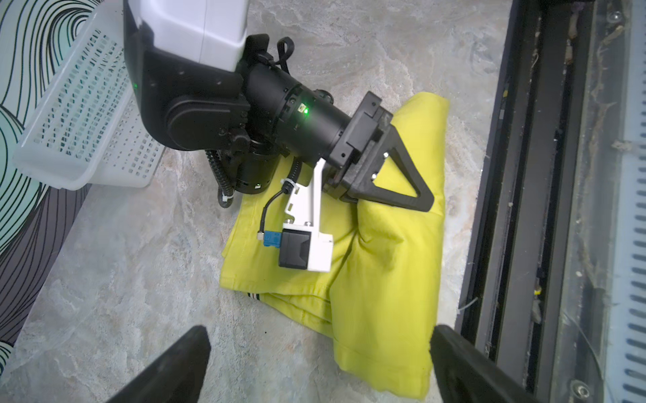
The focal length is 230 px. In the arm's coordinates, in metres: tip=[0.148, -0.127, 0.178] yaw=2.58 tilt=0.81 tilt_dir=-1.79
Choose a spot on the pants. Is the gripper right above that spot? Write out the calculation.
Pants: at (384, 296)
Where the gripper would land: (363, 302)
Offset right in the image ≈ 0.019 m
Offset up in the image ≈ 0.005 m
Image right, in the arm's axes = (cos(yaw), sin(yaw)) = (cos(2.58), sin(2.58)) = (-0.846, 0.533)
Image up, in the arm's axes = (-sin(yaw), cos(yaw)) = (-0.533, -0.846)
Move = offset right × image right + offset up × image up = 0.019 × (-0.846, 0.533) + 0.005 × (-0.533, -0.846) = (-0.019, 0.006) m
Goal = tip + move = (0.148, -0.127) + (-0.019, 0.006) = (0.129, -0.121) m
Distance to move = √((-0.019)² + 0.006²) = 0.01992 m
Lined up (within 0.02 m)? 0.01992 < 0.02, so yes
